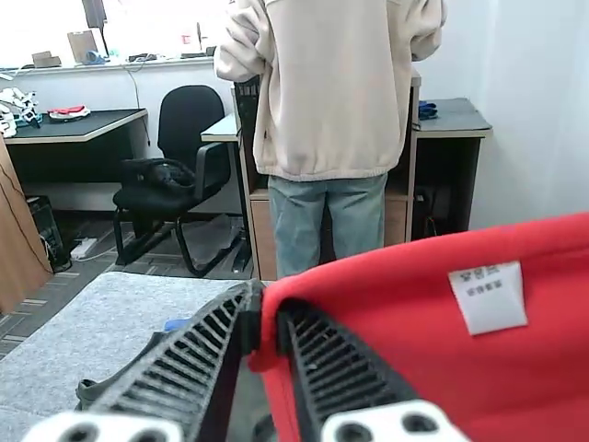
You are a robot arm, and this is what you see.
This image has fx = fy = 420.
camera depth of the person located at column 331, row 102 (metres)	1.01
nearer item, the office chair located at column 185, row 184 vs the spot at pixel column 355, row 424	spot at pixel column 355, row 424
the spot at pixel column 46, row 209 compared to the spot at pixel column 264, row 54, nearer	spot at pixel column 264, row 54
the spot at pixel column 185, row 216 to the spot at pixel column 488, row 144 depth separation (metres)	0.81
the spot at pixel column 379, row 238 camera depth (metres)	1.22
